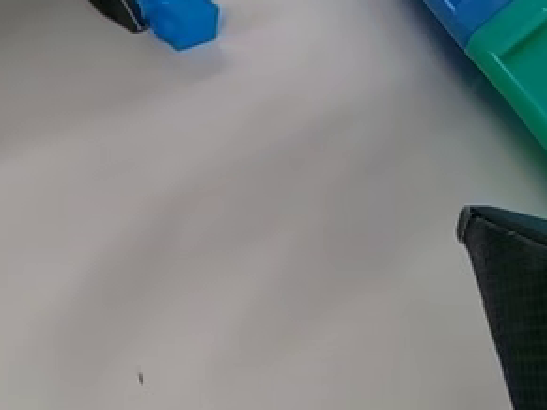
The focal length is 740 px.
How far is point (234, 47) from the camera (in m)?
0.301
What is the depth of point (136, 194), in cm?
24.5
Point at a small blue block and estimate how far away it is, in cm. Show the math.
Position in the image: (181, 15)
Endpoints: (148, 20), (208, 0)
Apparent size = √((208 - 148)² + (20 - 0)²) = 63 px
Actual size ≈ 2.4 cm
Depth = focal length · actual size / apparent size = 740 · 2.4 / 63 = 28.2 cm
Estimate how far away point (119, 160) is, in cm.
25.6
